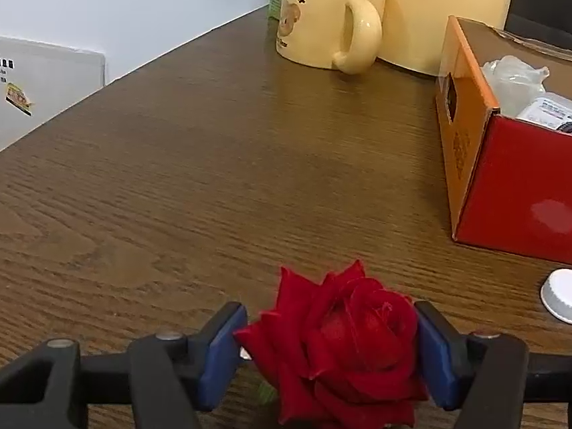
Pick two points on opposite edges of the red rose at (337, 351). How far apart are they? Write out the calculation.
Physical span: about 4.3 cm
Opposite edges: (273, 385), (414, 312)
Span in pixels = sqrt((414 - 273)^2 + (385 - 312)^2) = 159 px
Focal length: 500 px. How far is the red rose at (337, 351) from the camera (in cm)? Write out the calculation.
Distance = focal length * physical span / span in pixels = 500 * 4.3 / 159 = 13.5 cm
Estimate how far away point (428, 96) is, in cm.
42.3
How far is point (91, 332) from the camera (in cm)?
16.4
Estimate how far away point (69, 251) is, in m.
0.197
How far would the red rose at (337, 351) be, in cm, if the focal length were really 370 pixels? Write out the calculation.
Distance = focal length * physical span / span in pixels = 370 * 4.3 / 159 = 10.0 cm
